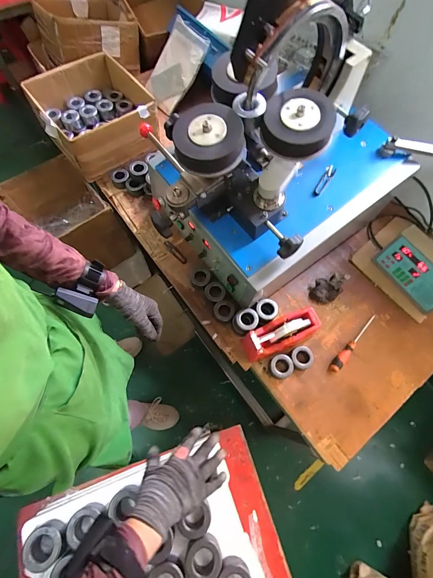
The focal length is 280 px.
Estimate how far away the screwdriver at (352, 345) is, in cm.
80.6
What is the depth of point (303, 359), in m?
0.76
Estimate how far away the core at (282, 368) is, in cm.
76.5
